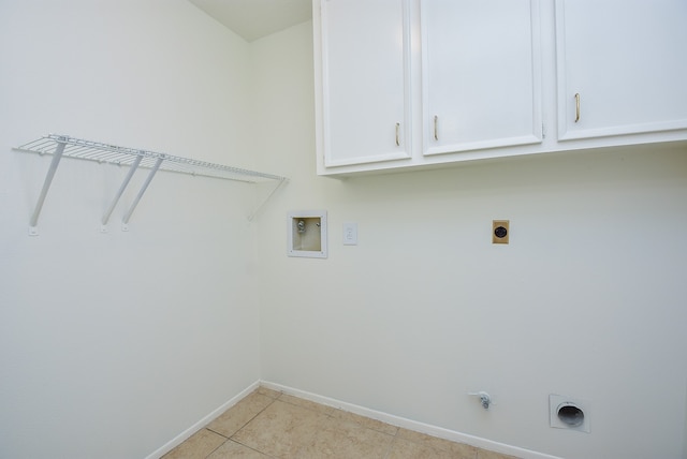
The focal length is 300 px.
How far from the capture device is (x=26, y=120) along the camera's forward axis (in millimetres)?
1050

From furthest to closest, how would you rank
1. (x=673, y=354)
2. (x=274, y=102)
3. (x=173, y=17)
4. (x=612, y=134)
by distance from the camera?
1. (x=274, y=102)
2. (x=173, y=17)
3. (x=673, y=354)
4. (x=612, y=134)

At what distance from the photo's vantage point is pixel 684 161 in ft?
3.70

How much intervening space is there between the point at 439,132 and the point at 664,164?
868 millimetres

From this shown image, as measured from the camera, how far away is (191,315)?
1.64 metres

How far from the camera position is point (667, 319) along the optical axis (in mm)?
1187

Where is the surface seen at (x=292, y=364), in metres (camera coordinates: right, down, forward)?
(-0.34, 0.90, 1.97)

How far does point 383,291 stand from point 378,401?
2.14ft

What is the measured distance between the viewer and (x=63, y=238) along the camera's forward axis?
114cm

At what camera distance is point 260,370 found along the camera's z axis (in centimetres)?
210

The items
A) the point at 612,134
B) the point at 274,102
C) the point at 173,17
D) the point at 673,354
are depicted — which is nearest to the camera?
the point at 612,134

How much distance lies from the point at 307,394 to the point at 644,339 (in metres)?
1.75

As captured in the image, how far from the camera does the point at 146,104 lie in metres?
1.42

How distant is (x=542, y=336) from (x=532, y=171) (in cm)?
76

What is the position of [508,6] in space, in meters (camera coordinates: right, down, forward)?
(0.62, -0.84, 1.11)

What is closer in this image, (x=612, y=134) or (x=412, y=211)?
(x=612, y=134)

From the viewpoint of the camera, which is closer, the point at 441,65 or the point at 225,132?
the point at 441,65

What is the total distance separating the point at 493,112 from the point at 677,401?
4.51 feet

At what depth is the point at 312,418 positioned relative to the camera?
173cm

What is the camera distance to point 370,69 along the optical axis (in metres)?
1.35

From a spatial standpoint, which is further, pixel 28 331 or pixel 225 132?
pixel 225 132

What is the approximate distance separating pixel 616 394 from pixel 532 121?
121 centimetres

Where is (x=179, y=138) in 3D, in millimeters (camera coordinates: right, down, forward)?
(-872, -483, 1577)
